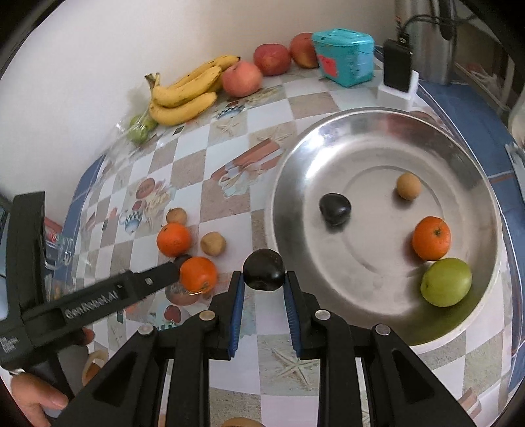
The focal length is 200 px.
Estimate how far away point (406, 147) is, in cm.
17.1
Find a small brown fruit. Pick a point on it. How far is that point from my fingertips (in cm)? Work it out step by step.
Where the fingertips would meet: pixel (263, 281), depth ≈ 12.9 cm
Small brown fruit: pixel (212, 243), depth ≈ 19.0 cm
Forward = object depth - fingertip depth = 19.0 - 12.9 = 6.1 cm
Right of the fingertips ≈ -4.8 cm
Down from the fingertips ≈ -1.9 cm
Distance = √(forward² + right² + down²) = √(6.1² + (-4.8)² + (-1.9)²) = 8.0 cm
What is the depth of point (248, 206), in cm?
21.5
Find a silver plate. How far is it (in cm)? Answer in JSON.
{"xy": [363, 272], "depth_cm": 15.2}
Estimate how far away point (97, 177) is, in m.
0.45
